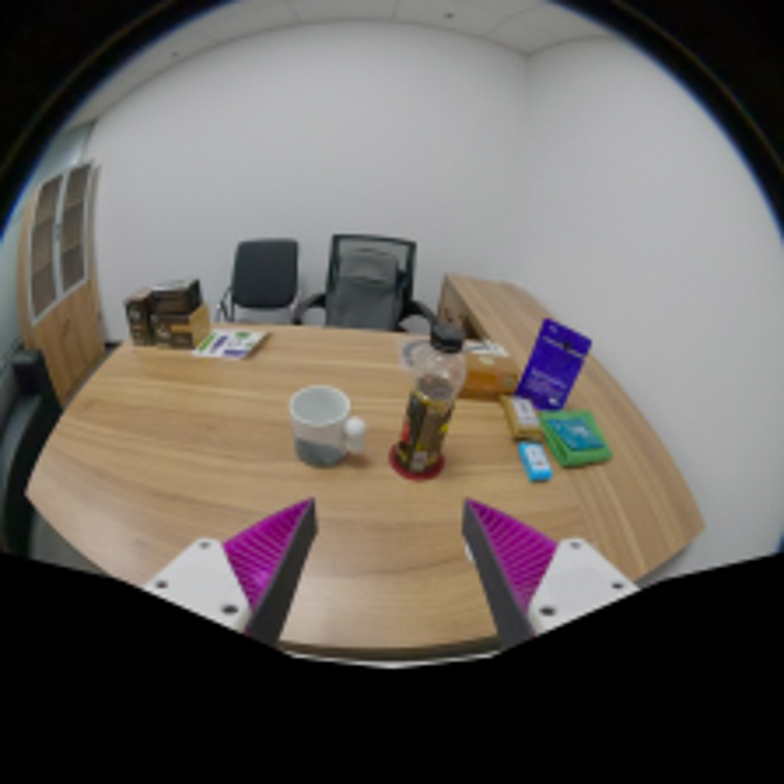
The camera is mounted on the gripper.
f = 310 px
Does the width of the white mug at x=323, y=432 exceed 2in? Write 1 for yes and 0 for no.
1
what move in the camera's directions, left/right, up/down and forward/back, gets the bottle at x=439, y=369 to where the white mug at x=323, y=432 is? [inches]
5.9in to the left, 3.2in down and 1.7in forward.
